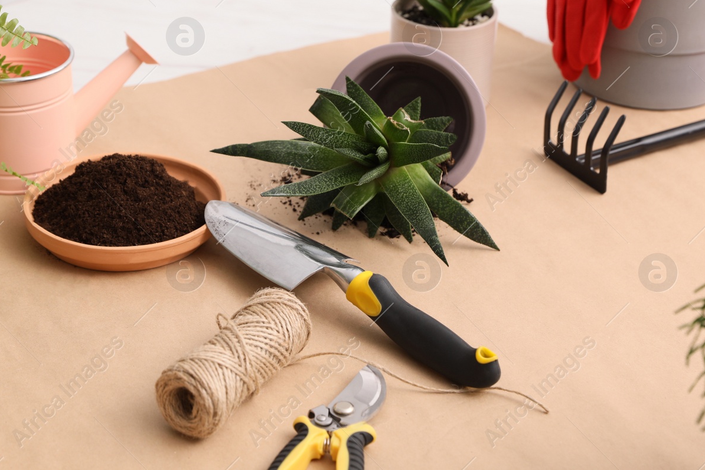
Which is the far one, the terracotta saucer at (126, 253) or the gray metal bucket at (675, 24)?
The gray metal bucket
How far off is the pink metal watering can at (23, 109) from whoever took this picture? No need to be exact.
104cm
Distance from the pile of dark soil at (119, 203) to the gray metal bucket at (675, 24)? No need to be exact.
55cm
